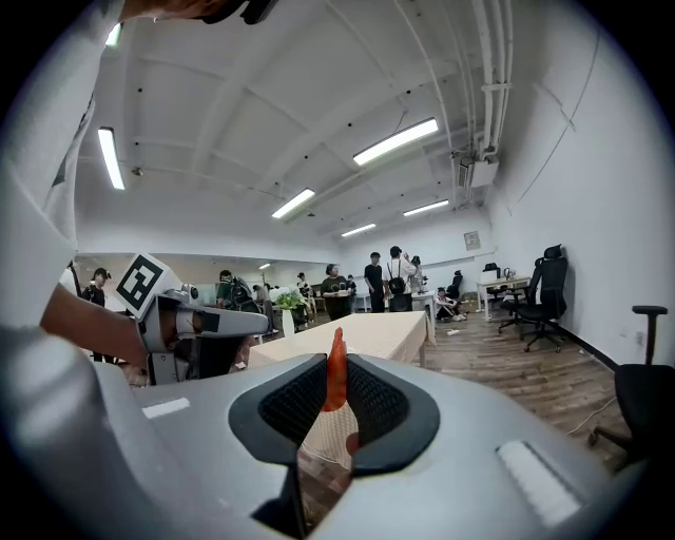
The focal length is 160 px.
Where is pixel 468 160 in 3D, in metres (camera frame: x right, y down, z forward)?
(2.478, -2.118, 2.107)

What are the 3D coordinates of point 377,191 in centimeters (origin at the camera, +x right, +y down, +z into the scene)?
(106.7, -218.3, 390.2)

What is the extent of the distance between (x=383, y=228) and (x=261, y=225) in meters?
4.24

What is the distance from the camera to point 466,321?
2.70 m

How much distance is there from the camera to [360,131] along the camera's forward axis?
2.21m

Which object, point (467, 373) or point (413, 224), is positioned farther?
point (413, 224)

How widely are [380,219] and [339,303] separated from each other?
3665 millimetres

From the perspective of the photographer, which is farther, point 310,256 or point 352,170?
point 310,256

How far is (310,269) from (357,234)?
7.784 feet

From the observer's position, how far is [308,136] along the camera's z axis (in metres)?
2.28

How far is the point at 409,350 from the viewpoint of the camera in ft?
2.63

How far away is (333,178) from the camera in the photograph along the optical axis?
11.215ft

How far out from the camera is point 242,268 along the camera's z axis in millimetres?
5695

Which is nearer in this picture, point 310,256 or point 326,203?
point 326,203

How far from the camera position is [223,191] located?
3.05 metres

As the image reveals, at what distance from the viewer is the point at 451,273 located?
14.820ft

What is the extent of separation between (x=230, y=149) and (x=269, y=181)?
44.79 inches

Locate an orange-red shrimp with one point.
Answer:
(335,369)
